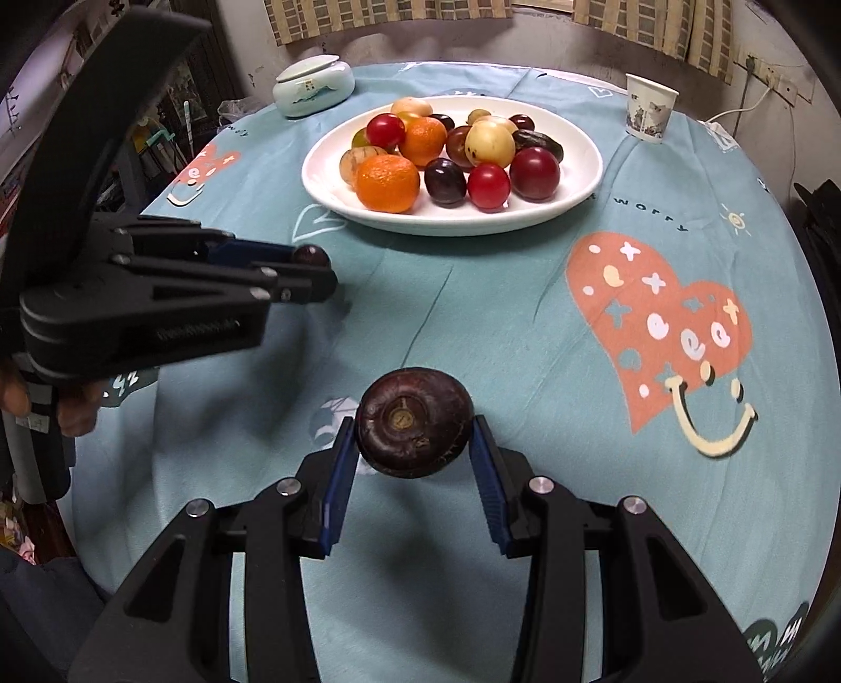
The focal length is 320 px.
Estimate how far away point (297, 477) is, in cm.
8.4
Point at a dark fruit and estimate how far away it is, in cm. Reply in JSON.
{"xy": [416, 413], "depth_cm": 10.9}
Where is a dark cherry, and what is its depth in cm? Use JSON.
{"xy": [308, 255], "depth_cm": 16.1}
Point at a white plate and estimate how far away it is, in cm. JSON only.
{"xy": [582, 167], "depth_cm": 20.9}
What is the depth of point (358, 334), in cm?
18.4
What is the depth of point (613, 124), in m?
0.283
